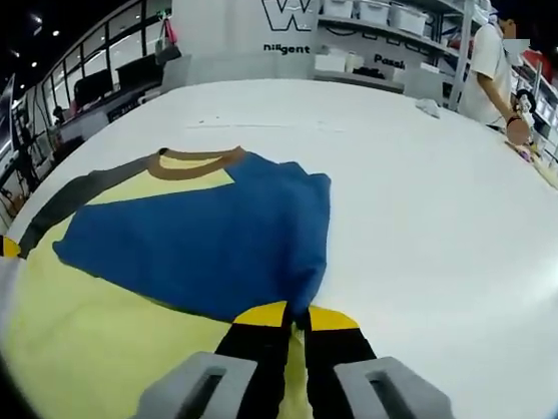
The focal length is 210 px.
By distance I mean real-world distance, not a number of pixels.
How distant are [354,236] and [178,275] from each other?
13.9 cm

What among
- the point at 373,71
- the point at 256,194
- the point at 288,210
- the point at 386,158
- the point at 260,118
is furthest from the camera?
the point at 373,71

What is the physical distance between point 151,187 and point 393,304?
0.260m

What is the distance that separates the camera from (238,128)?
0.337m

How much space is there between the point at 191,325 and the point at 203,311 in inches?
0.50

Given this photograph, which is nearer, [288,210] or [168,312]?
[168,312]

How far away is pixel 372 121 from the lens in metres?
0.379

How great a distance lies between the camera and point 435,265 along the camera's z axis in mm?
135

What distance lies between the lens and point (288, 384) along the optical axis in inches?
3.35

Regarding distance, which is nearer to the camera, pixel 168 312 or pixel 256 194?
pixel 168 312

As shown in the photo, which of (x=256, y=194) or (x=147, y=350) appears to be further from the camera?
(x=256, y=194)

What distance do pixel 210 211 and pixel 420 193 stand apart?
0.730 feet

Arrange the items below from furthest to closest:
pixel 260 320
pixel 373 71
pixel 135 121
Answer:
1. pixel 373 71
2. pixel 135 121
3. pixel 260 320

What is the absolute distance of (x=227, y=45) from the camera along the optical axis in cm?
182.4

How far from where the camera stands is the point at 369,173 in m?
0.230

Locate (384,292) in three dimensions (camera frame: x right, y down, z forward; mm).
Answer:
(72, 57, 125)

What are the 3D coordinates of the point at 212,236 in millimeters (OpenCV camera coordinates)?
(-52, 21, 159)

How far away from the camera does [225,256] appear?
0.483ft

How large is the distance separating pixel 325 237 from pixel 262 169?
4.24 inches

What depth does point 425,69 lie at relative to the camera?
4.314ft

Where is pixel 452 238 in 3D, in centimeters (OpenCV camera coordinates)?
(16.7, 2.8, 15.3)

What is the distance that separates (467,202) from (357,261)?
19.3cm

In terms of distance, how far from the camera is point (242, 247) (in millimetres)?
152
